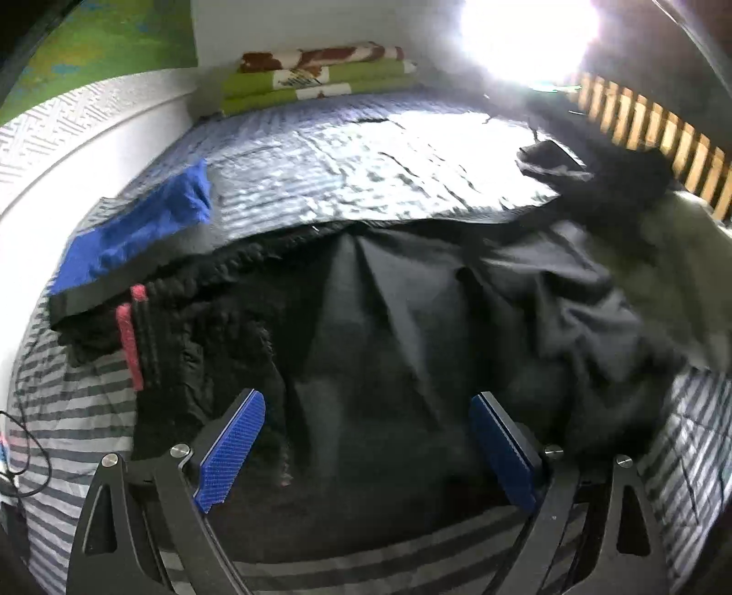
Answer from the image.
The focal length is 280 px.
excess range of the striped bed located at x=366, y=156 relative to the black garment located at x=412, y=321 = 0.215 meters.
shallower of pixel x=287, y=396 and pixel x=491, y=445 = Pixel x=491, y=445.
camera-to-pixel x=158, y=414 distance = 0.148 meters.
pixel x=171, y=374 camera depth = 0.161 meters.
point-to-point distance the striped bed located at x=366, y=156–the black garment located at x=412, y=321 = 0.332 meters.
